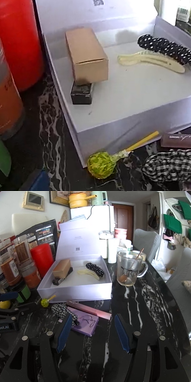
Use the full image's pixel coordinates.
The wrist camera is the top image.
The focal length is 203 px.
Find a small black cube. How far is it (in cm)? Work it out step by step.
Location: (82, 93)
Edges: (70, 93), (91, 93)
Span in the image = 91 - 70 = 21 px
Physical span ≈ 2.7 cm
Depth = focal length × physical span / span in the image = 203 × 2.7 / 21 = 26.1 cm
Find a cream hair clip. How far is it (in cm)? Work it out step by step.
Location: (152, 61)
Edges: (119, 55), (181, 64)
Span in the image = √((181 - 119)² + (64 - 55)²) = 63 px
Physical span ≈ 10.3 cm
Depth = focal length × physical span / span in the image = 203 × 10.3 / 63 = 33.2 cm
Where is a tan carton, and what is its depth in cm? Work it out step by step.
Location: (86, 54)
Edges: (70, 58), (104, 51)
Span in the image = √((104 - 70)² + (58 - 51)²) = 35 px
Physical span ≈ 4.4 cm
Depth = focal length × physical span / span in the image = 203 × 4.4 / 35 = 25.5 cm
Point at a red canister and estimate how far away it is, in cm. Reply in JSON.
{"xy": [8, 34], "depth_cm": 21.5}
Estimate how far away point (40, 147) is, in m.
0.225
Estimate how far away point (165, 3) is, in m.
0.393
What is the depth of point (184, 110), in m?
0.219
